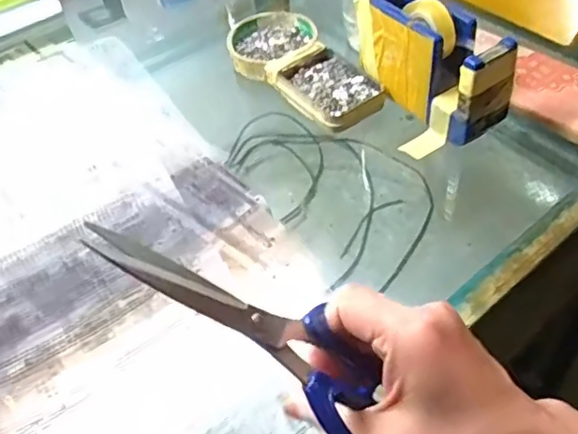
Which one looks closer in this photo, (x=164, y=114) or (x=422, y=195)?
(x=164, y=114)

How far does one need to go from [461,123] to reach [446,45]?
0.197ft

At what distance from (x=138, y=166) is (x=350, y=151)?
0.296 metres

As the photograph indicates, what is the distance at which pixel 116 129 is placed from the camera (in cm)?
52.4

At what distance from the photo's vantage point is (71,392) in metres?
0.353

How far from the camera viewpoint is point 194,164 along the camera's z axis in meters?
0.478

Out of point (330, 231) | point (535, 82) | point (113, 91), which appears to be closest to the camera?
point (535, 82)

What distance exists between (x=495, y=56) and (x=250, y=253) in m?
0.220

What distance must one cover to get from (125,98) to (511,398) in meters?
0.442

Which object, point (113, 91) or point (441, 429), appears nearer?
point (441, 429)

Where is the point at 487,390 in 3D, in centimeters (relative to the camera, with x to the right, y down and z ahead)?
(8.5, 7.4, 24.0)

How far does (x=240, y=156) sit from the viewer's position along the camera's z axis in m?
0.719

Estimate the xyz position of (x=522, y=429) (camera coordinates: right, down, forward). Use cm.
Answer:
(9.9, 9.0, 23.6)

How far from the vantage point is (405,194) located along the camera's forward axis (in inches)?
25.83

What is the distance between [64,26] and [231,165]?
24.4 centimetres

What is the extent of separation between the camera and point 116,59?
0.599 meters

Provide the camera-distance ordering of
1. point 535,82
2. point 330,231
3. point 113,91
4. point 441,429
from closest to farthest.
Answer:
1. point 441,429
2. point 535,82
3. point 113,91
4. point 330,231

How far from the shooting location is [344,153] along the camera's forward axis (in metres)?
0.702

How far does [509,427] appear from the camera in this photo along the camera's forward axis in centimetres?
23.4

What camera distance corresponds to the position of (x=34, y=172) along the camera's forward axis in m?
0.495

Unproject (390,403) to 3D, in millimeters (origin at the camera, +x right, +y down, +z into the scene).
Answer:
(45, 82, 250)

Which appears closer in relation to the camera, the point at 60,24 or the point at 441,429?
the point at 441,429

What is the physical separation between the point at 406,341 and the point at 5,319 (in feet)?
0.922
